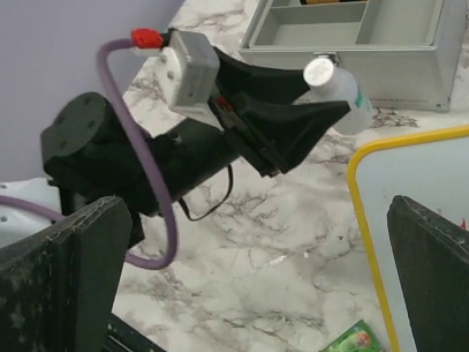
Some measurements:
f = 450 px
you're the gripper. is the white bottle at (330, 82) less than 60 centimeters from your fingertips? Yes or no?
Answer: Yes
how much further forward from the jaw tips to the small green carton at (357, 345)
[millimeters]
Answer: 59
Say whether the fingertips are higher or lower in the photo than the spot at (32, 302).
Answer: Higher
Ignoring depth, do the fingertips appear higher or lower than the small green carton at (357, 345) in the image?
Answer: Higher
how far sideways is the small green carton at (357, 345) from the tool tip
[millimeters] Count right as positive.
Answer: 91
